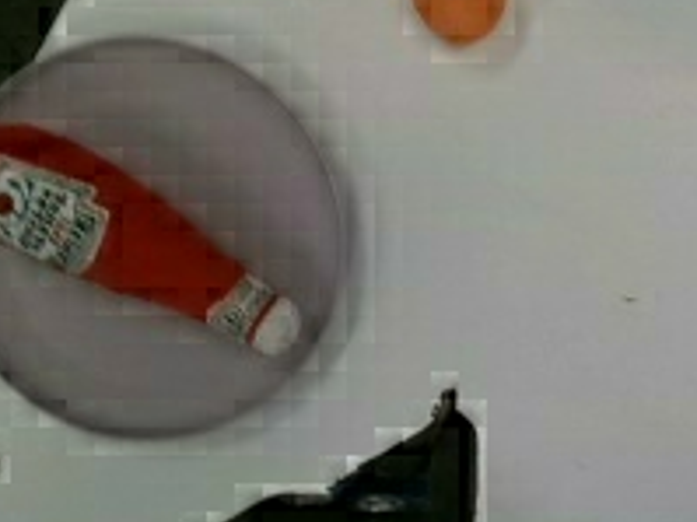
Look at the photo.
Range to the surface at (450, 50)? around 57.4cm
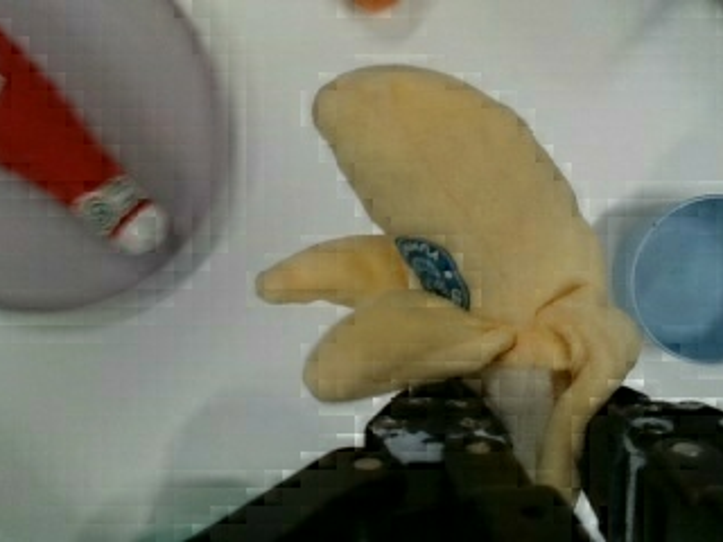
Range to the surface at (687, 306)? around 46.3cm
